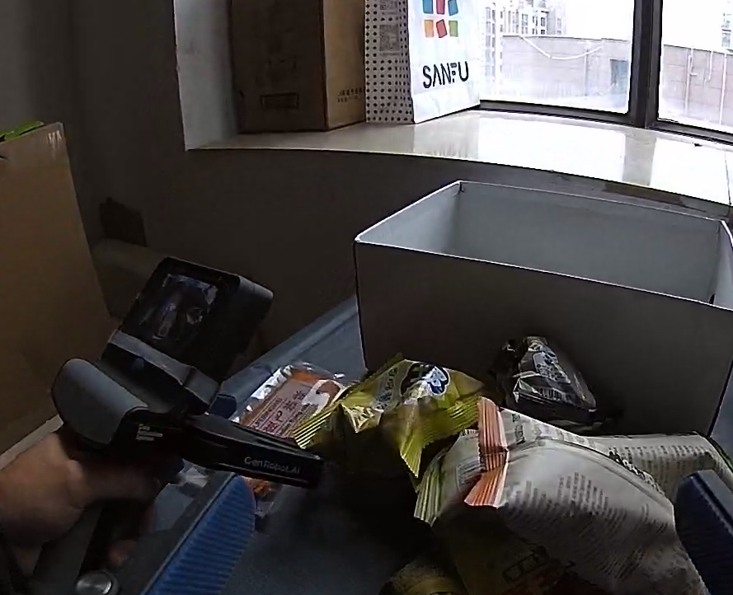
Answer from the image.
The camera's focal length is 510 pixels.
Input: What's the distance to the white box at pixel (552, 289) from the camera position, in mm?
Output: Around 319 mm.
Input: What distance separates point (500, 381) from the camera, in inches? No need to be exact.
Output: Around 12 in.
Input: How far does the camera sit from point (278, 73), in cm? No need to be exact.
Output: Around 90 cm.
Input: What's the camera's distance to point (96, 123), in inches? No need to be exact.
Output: Around 45 in.
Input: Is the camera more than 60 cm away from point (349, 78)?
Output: Yes.
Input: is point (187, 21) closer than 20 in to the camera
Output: No.
